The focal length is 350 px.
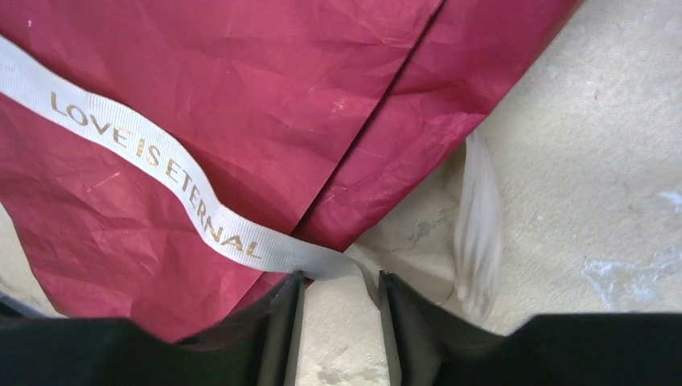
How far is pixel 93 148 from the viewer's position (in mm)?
152

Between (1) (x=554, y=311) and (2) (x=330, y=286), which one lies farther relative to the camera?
(2) (x=330, y=286)

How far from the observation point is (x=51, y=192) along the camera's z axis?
171mm

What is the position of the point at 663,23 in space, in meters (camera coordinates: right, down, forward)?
(0.093, -0.051, 0.102)

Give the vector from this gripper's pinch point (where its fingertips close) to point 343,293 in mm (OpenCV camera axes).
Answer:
(0, 15, 41)

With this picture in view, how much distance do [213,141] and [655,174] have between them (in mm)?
158

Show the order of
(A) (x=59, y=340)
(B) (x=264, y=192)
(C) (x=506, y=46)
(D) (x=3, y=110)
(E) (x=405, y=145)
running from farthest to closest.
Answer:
(D) (x=3, y=110) > (B) (x=264, y=192) > (E) (x=405, y=145) > (C) (x=506, y=46) > (A) (x=59, y=340)

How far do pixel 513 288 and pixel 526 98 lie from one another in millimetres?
83

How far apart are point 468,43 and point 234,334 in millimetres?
90

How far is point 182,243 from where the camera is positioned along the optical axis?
16.0 cm

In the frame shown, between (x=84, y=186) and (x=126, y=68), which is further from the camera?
(x=84, y=186)

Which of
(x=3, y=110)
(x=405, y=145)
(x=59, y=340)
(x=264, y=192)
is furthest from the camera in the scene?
(x=3, y=110)

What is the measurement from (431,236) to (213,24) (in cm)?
11.8

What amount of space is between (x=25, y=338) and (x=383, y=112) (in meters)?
0.10

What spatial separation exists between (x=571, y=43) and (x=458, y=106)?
4.7cm

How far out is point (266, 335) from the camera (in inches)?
2.99

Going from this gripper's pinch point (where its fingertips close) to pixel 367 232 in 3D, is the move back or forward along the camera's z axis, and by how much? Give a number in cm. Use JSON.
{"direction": "forward", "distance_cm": 2.0}

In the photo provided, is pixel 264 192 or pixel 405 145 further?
pixel 264 192

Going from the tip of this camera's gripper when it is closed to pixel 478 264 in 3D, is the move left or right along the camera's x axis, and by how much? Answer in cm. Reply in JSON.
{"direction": "right", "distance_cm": 6.0}

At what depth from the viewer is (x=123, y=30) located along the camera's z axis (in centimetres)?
12.5

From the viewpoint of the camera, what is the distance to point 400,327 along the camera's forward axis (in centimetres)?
9.7

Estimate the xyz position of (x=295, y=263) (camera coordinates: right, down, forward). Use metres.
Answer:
(-0.020, 0.026, 0.137)

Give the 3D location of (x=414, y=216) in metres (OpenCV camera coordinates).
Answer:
(0.030, 0.009, 0.154)

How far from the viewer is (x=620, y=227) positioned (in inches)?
5.11

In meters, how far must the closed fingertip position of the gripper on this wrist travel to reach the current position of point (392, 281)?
0.03

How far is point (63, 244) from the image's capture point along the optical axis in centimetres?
18.7

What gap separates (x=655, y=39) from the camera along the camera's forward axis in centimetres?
10.4
